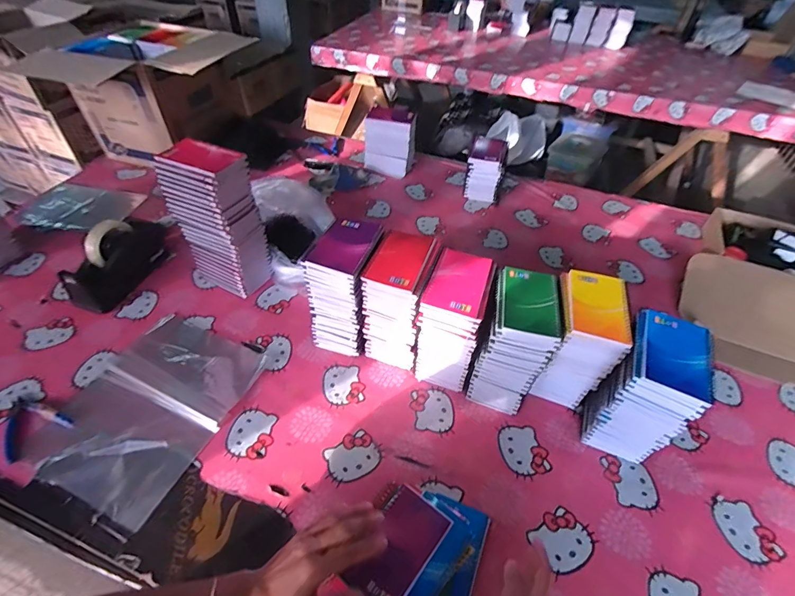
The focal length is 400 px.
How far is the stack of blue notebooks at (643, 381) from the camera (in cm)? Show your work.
Endpoints: (697, 325), (614, 456)
Actual span: about 23.3 cm
Apparent span = sqrt((697 - 614)^2 + (456 - 325)^2) = 155 px
Depth = focal length * actual span / apparent span = 400 * 23.3 / 155 = 60.1 cm
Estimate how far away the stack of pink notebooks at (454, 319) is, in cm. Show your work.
Endpoints: (466, 253), (433, 385)
Actual span: about 23.0 cm
Apparent span = sqrt((466 - 433)^2 + (385 - 253)^2) = 136 px
Depth = focal length * actual span / apparent span = 400 * 23.0 / 136 = 67.6 cm
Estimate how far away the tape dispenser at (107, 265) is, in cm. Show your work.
Endpoints: (75, 305), (158, 223)
Actual span: about 24.3 cm
Apparent span = sqrt((158 - 75)^2 + (305 - 223)^2) = 117 px
Depth = focal length * actual span / apparent span = 400 * 24.3 / 117 = 83.1 cm
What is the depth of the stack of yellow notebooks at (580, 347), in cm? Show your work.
Endpoints: (605, 275), (569, 408)
Actual span: about 22.9 cm
Apparent span = sqrt((605 - 569)^2 + (408 - 275)^2) = 138 px
Depth = focal length * actual span / apparent span = 400 * 22.9 / 138 = 66.4 cm
